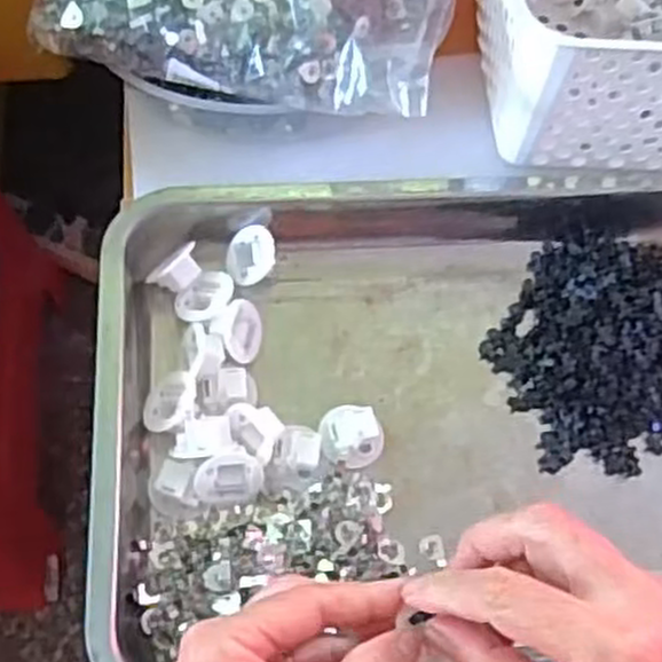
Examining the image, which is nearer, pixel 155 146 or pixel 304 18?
pixel 304 18

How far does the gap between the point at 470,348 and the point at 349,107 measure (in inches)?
5.96

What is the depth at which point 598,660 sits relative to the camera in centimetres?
28.9

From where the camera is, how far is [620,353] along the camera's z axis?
479 mm

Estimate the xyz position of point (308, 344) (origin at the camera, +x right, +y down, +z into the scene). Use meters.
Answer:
(-0.013, 0.007, 0.492)

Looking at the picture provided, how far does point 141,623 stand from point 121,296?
0.543ft

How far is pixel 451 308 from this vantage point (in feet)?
1.67

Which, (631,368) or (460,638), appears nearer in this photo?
(460,638)

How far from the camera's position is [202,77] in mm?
495

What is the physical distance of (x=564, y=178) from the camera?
551 millimetres

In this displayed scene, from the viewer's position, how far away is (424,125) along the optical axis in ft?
1.84

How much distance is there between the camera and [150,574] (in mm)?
427

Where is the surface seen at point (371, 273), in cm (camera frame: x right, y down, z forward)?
(2.4, -3.4, 51.6)

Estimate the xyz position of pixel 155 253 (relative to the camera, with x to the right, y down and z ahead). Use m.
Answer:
(-0.102, -0.045, 0.494)

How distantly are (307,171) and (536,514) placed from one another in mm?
308

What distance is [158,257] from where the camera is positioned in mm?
495

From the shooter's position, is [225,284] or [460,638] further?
[225,284]

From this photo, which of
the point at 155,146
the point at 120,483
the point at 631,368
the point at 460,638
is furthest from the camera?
the point at 155,146

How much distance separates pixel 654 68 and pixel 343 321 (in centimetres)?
21.7

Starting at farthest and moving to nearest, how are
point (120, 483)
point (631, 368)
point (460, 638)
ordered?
point (631, 368), point (120, 483), point (460, 638)

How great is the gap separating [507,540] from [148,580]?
0.619ft

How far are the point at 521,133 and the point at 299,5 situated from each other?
6.01 inches

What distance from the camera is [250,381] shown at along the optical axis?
0.47 metres
